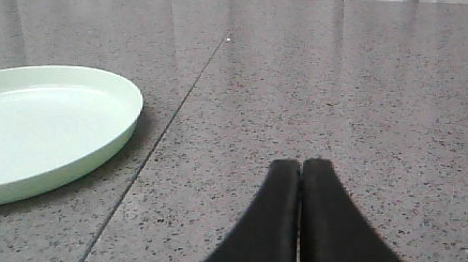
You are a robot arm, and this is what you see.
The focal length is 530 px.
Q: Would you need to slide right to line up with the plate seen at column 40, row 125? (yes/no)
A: no
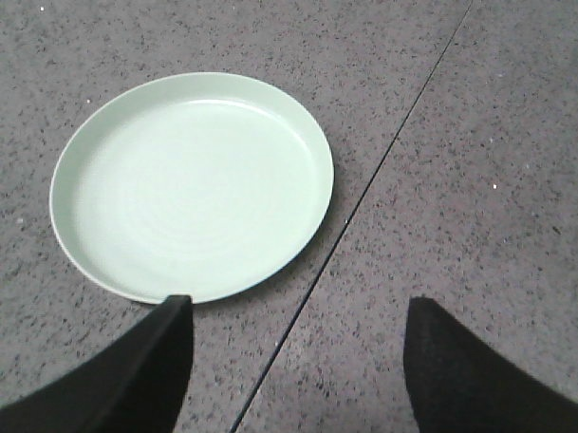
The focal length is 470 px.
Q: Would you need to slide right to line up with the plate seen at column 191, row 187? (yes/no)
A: no
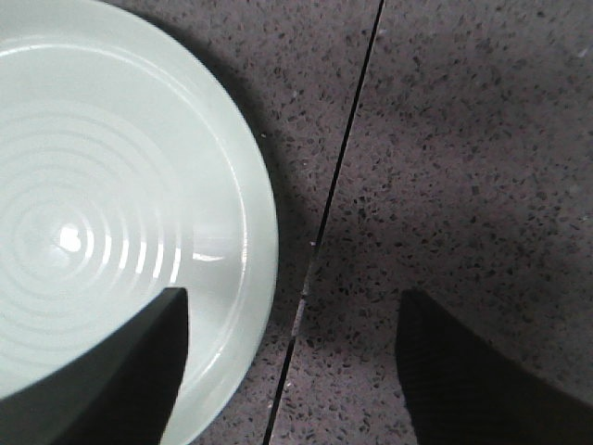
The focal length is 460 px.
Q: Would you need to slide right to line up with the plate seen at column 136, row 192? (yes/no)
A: no
